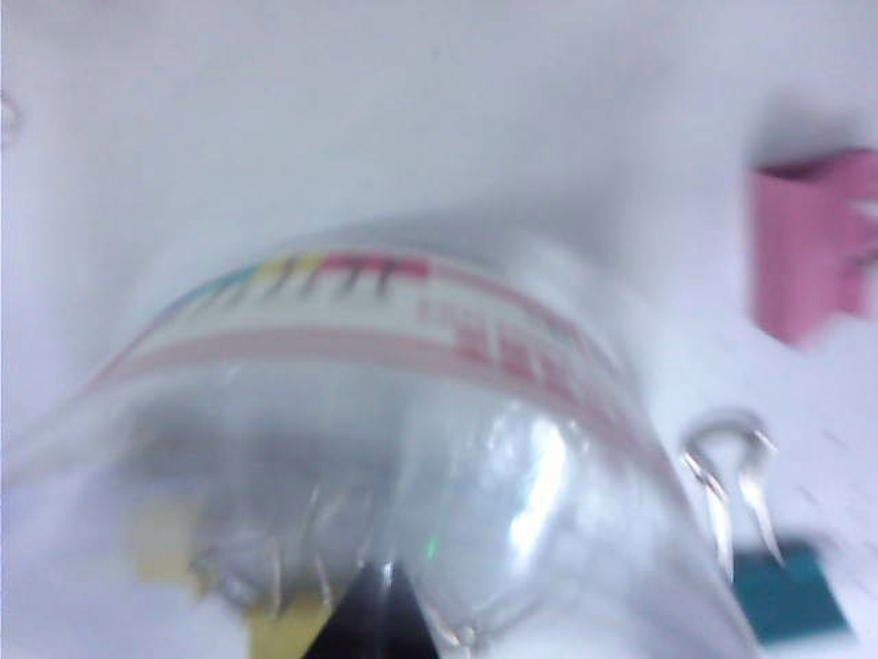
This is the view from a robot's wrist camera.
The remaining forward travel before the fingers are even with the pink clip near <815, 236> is 0.020 metres.
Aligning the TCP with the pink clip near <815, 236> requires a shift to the right.
